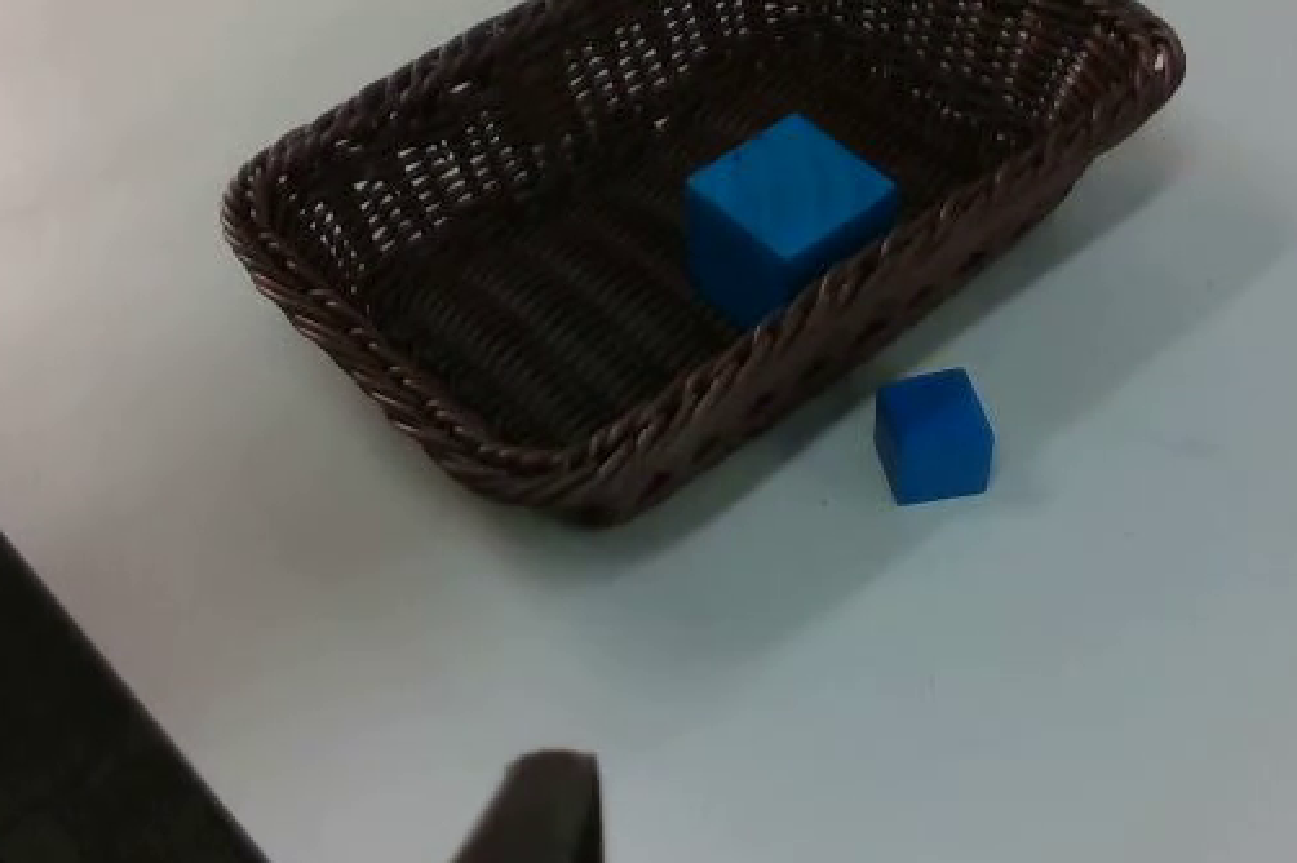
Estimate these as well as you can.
Suppose the right arm holds the small blue block at column 936, row 440 and the left arm holds the basket at column 466, row 231, each across its width. Which arm has its fingers farther apart, right arm or left arm?
left arm

To describe the basket at column 466, row 231 compared to the small blue block at column 936, row 440 in real life, which word is accurate, smaller or bigger?
bigger

Is the small blue block at column 936, row 440 neither right of the centre nor in the exact middle of the photo?
no

Would a line sliding down from the top of the photo reach the small blue cube at column 786, row 205 before the small blue block at column 936, row 440?
yes

Trimming the image from the bottom edge upward, which of the small blue cube at column 786, row 205 or the small blue block at column 936, row 440 stays visible longer?
the small blue cube

